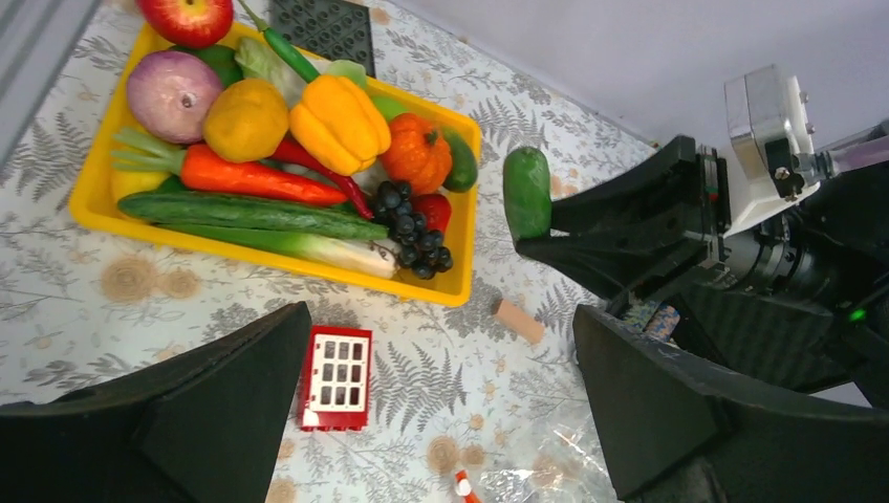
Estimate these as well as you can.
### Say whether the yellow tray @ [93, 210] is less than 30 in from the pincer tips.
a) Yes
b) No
a

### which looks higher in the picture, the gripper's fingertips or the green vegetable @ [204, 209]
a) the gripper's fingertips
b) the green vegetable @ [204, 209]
b

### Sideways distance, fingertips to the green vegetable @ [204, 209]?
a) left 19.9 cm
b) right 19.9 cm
a

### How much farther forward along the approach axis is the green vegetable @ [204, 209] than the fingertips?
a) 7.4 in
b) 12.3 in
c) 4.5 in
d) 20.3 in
a

